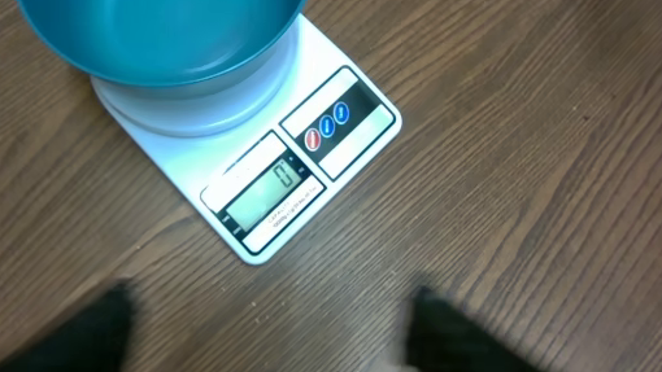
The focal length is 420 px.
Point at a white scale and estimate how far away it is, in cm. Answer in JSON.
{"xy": [260, 147], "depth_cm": 28.6}
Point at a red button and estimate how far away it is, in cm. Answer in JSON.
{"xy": [312, 134], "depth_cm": 29.2}
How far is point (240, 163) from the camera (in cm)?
28.2
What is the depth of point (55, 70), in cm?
31.8
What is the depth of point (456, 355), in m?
0.07
